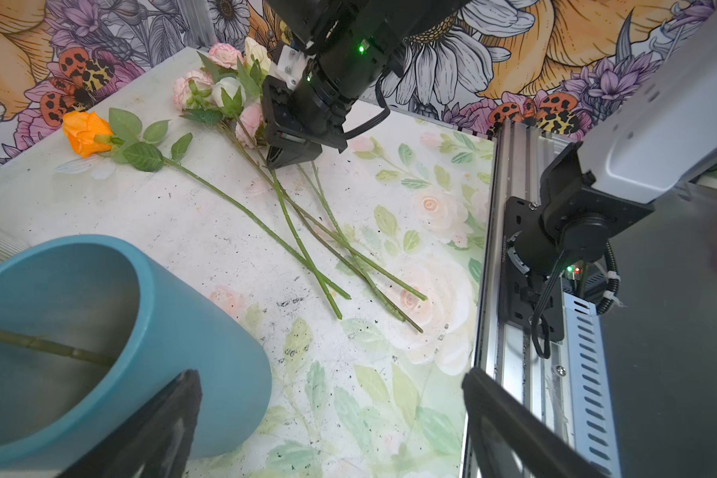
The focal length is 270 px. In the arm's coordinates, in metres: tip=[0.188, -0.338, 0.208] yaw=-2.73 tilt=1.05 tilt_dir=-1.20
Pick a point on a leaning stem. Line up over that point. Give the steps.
Leaning stem: pixel (41, 346)
Going straight down, the gripper lands at: (321, 410)
Gap right in the image: about -0.112 m
Gap up in the image: about 0.013 m
Image right, in the arm's axes = (cos(yaw), sin(yaw)) = (cos(-2.73), sin(-2.73)) = (-0.916, -0.400)
Image up, in the arm's axes = (-sin(yaw), cos(yaw)) = (0.400, -0.916)
Move = gap right * image right + gap up * image up = -0.112 * (-0.916, -0.400) + 0.013 * (0.400, -0.916) = (0.108, 0.033) m
Target = tip + move = (0.188, -0.338) + (0.108, 0.033) = (0.296, -0.305) m
Distance to move = sqrt(0.108^2 + 0.033^2) = 0.113 m
Already lined up (within 0.02 m)? 0.113 >= 0.02, so no
